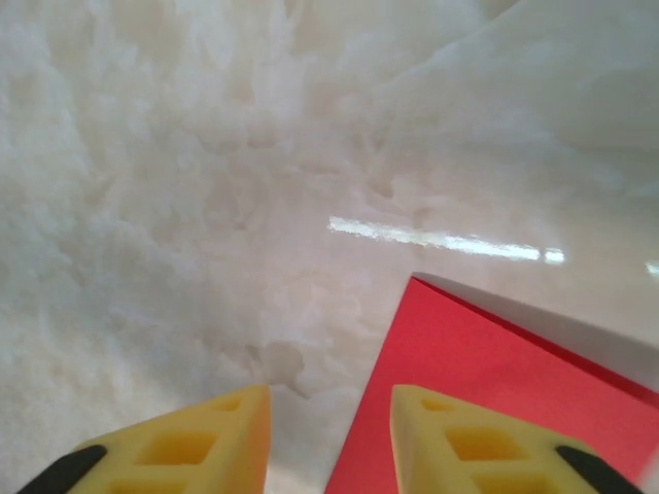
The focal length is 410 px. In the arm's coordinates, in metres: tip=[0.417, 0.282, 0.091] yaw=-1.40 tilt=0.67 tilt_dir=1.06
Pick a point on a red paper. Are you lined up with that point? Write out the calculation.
Red paper: at (443, 347)
Where the gripper would land if it went straight down: (438, 329)
Gap right in the picture ≈ 0.002 m
Gap up in the picture ≈ -0.007 m
Picture right, in the arm's axes = (cos(yaw), sin(yaw)) = (cos(-1.40), sin(-1.40)) = (0.170, -0.985)
Picture up, in the arm's axes = (-sin(yaw), cos(yaw)) = (0.985, 0.170)
Move = gap right × picture right + gap up × picture up = 0.002 × (0.170, -0.985) + (-0.007) × (0.985, 0.170) = (-0.007, -0.003) m
Goal = tip + move = (0.417, 0.282) + (-0.007, -0.003) = (0.410, 0.279) m
Distance to move = √((-0.007)² + (-0.003)²) = 0.008 m
Lined up (within 0.02 m)? 0.008 < 0.02, so yes
